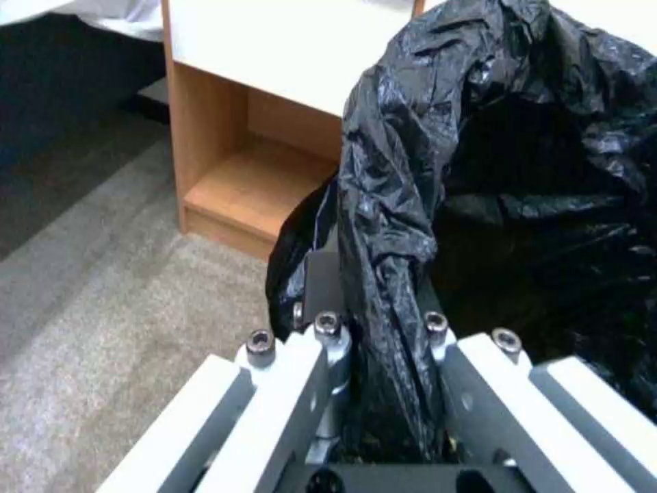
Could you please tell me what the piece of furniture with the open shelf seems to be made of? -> It seems to be made of wood or a wood-look board.
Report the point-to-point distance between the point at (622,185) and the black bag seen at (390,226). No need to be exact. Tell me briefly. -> approx 130 mm
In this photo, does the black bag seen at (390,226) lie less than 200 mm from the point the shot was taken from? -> Yes
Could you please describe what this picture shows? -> A gripper is holding the edge of an open black bag above a carpeted floor, with a piece of wood-toned furniture with a white front behind it.
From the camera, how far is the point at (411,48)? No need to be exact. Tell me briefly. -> Approximately 124 mm.
